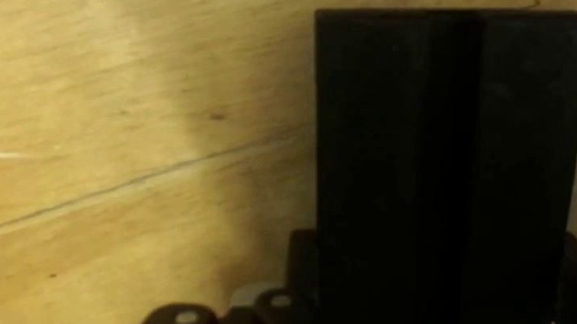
Prompt: If I'm looking through this camera, how far away is the surface at (x=309, y=255)?
Response: Close to 0.145 m.

Prompt: If I'm looking through this camera, how far away is the surface at (x=395, y=138)?
Response: Close to 0.133 m.

Prompt: If I'm looking through this camera, how far away is the surface at (x=339, y=199)?
Response: Close to 0.140 m.

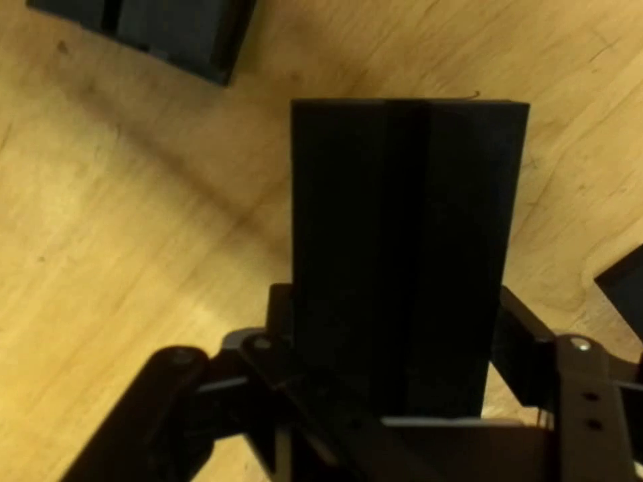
Prompt: If I'm looking through this camera, how far away is the surface at (x=540, y=122)?
Response: Close to 0.229 m.

Prompt: If I'm looking through this camera, how far away is the surface at (x=510, y=193)?
Response: Close to 0.139 m.

Prompt: If I'm looking through this camera, how far away is the surface at (x=595, y=138)?
Response: Close to 0.231 m.

